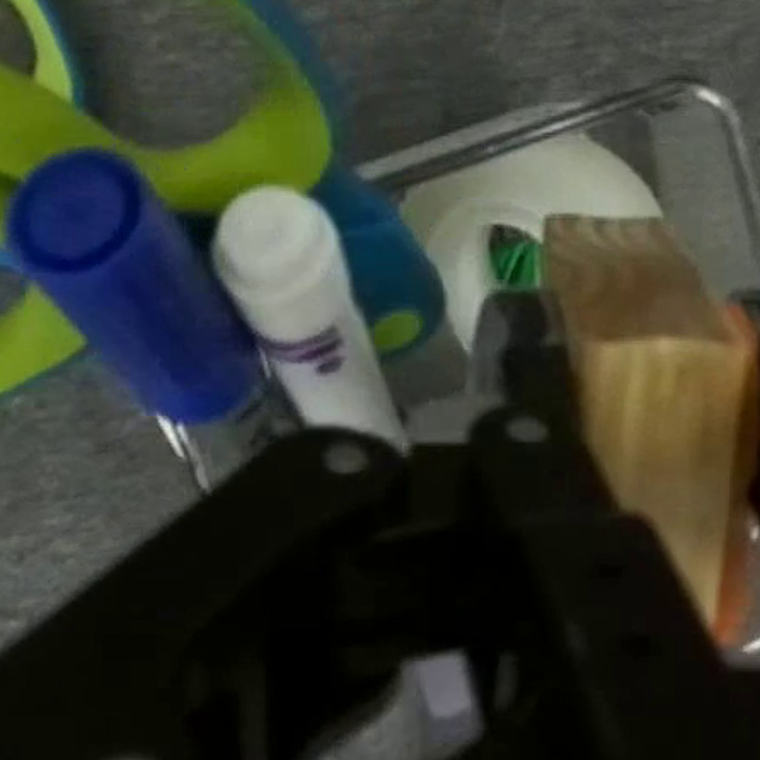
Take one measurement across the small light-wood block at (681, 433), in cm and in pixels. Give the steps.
Physical span ≈ 5.8 cm
Edges: (625, 221), (730, 619)
Span in pixels = √((730 - 625)² + (619 - 221)²) = 412 px
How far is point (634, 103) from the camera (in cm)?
24.4
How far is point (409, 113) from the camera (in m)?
0.270
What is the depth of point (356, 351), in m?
0.169
